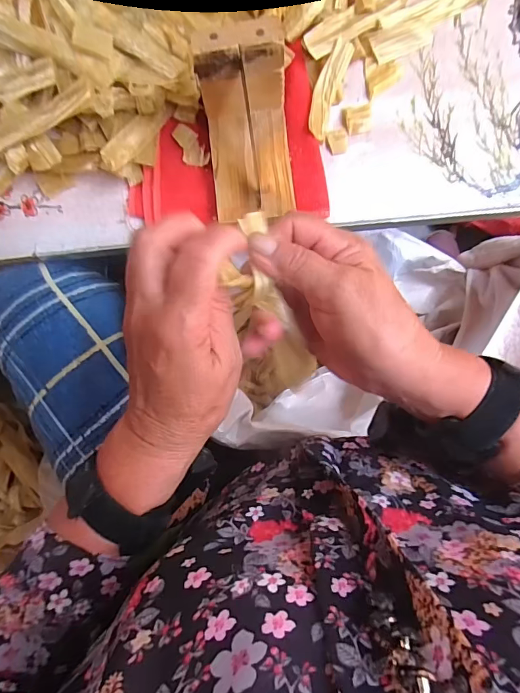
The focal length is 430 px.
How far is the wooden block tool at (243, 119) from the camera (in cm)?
30.3
